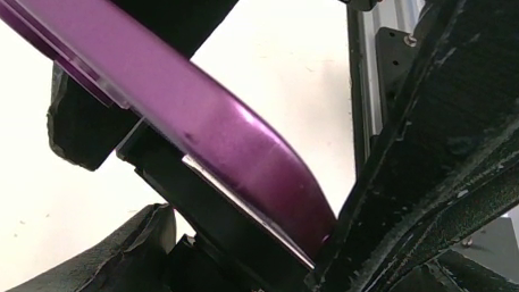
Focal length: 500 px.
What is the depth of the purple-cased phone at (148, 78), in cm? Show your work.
Actual size ≈ 1.0 cm
Edge pixels: (126, 107), (171, 49)
Size in pixels = √((171 − 126)² + (107 − 49)²) = 73 px
Depth = focal length × actual size ÷ size in pixels = 500 × 1.0 ÷ 73 = 6.8 cm
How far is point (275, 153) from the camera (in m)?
0.072
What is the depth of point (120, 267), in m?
0.097
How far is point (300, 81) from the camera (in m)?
0.450
